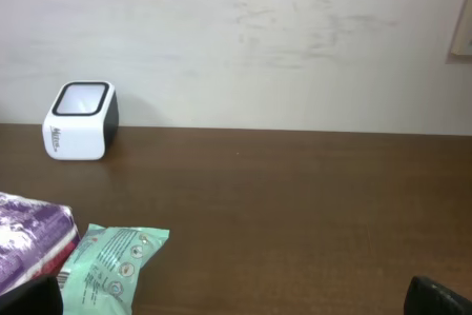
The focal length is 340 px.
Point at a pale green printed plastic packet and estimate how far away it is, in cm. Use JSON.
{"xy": [98, 276], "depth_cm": 26.2}
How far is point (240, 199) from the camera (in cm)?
43.6
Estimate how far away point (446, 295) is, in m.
0.078
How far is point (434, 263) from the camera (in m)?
0.342
